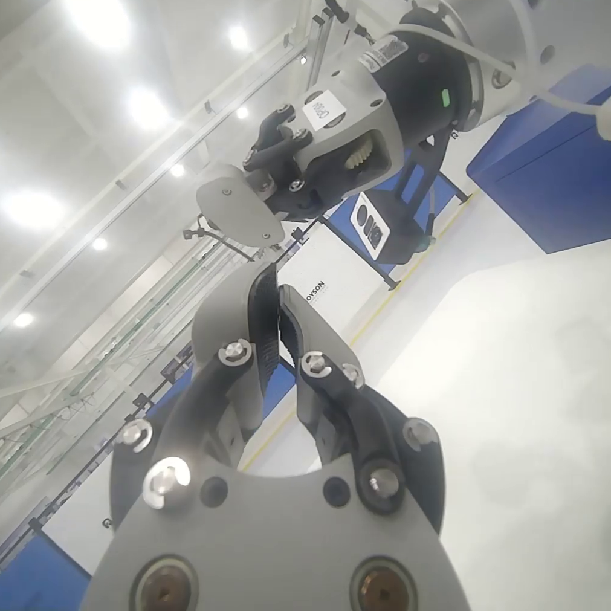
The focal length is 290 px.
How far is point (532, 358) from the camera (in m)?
0.309
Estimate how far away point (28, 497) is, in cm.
500.3
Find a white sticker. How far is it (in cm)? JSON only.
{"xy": [326, 109], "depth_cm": 15.1}
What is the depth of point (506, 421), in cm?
28.0
